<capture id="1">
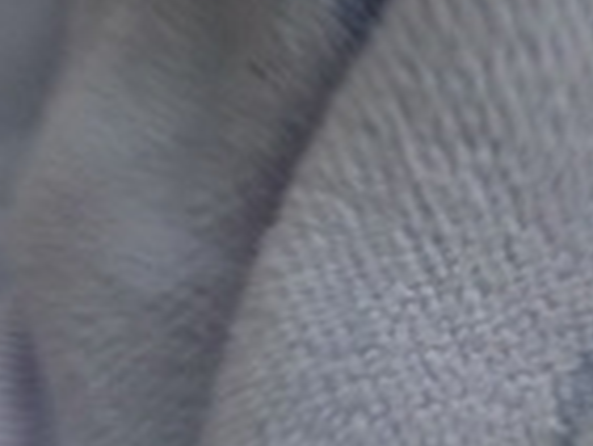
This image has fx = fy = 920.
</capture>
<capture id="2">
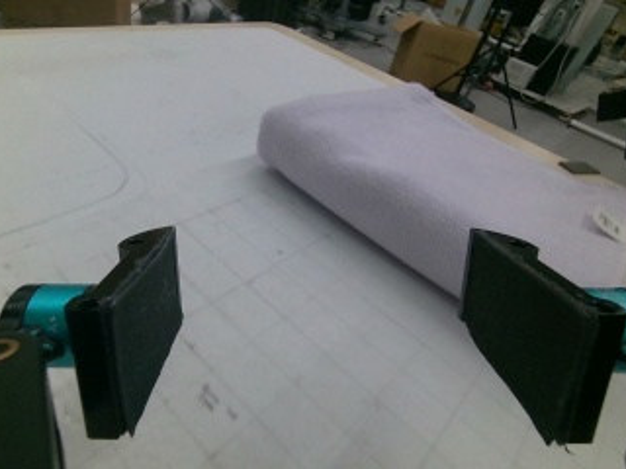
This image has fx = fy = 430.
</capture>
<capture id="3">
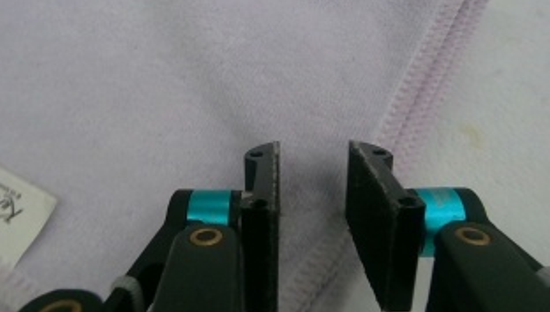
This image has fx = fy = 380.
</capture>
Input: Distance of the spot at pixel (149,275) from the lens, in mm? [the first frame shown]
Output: Close to 81 mm.
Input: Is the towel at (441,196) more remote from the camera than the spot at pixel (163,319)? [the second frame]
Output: yes
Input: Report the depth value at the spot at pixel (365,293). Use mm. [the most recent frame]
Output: Around 99 mm.
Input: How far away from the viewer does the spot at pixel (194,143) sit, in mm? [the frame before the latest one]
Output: I'd say 267 mm.
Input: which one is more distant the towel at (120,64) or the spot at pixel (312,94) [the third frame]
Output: Farther: the towel at (120,64)
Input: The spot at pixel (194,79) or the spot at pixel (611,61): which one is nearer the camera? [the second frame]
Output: Going with the spot at pixel (194,79).
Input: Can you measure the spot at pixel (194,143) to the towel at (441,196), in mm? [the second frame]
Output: About 154 mm, straight-line.
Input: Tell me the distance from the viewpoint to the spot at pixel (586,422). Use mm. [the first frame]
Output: About 72 mm from the camera.
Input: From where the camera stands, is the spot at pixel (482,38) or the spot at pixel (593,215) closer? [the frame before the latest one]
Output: The spot at pixel (593,215).
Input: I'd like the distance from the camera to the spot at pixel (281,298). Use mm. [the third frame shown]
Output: It's roughly 96 mm from the lens.
